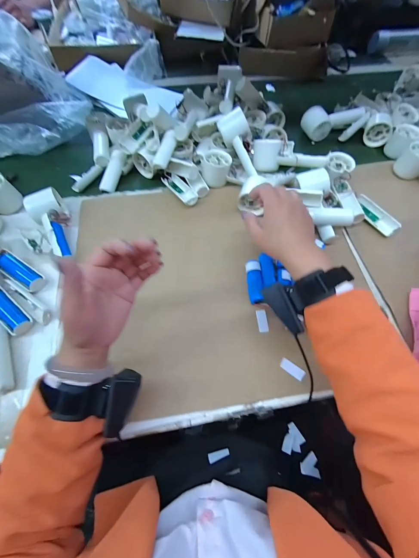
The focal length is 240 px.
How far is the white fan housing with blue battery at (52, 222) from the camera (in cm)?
44.5
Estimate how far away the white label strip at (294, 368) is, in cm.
36.2
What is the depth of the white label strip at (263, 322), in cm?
39.1
